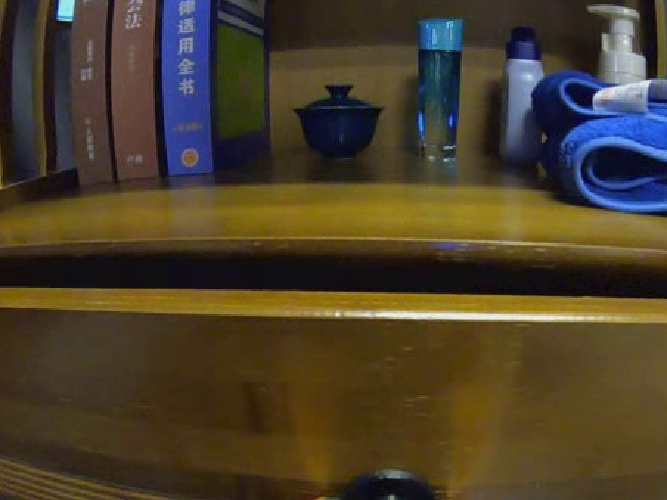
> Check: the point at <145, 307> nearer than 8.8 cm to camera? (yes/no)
no
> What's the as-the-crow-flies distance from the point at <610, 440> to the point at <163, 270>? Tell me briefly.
roughly 15.3 cm
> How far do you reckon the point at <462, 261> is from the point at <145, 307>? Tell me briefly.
About 8.9 cm apart.
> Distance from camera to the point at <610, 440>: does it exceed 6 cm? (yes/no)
yes
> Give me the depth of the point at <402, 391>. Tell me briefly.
Close to 11.4 cm.
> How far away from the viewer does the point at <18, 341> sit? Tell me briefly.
12.8 cm or so.
